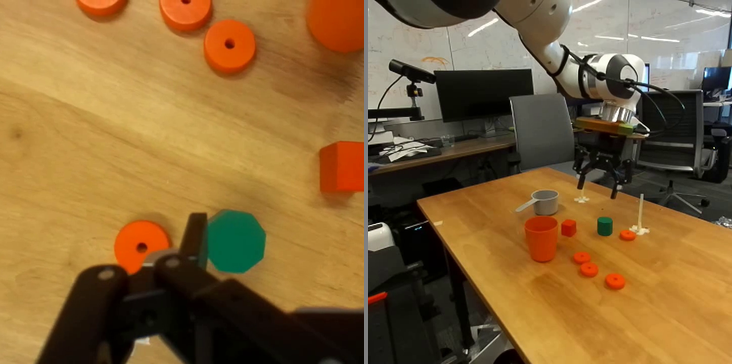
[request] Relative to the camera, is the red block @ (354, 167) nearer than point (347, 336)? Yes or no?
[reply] no
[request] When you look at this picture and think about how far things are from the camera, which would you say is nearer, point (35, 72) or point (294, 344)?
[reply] point (294, 344)
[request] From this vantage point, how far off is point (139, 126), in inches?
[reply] roughly 10.5 inches
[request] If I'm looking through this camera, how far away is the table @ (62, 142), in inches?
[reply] roughly 10.5 inches
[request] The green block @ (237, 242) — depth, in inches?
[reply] roughly 8.7 inches
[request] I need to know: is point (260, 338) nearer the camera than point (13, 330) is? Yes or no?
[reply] yes
